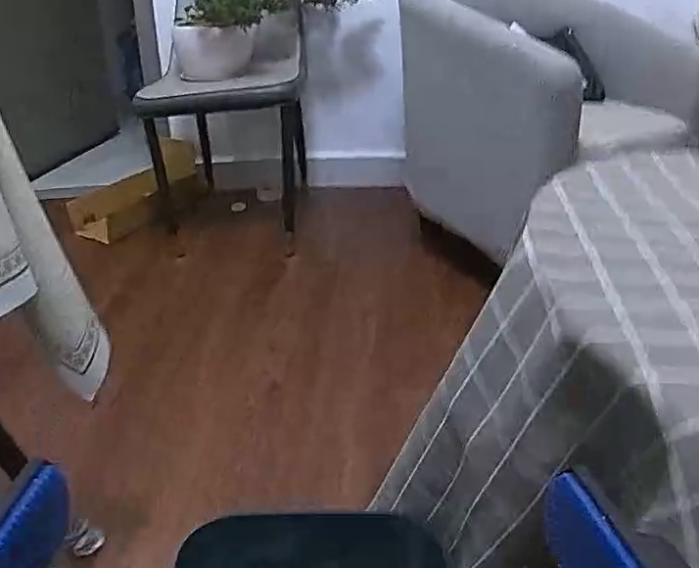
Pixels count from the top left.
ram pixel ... Ram not visible
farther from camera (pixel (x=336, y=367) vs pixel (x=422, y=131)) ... Pixel (x=422, y=131)
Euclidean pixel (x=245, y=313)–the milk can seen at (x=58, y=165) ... No milk can in this image
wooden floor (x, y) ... (x=229, y=354)
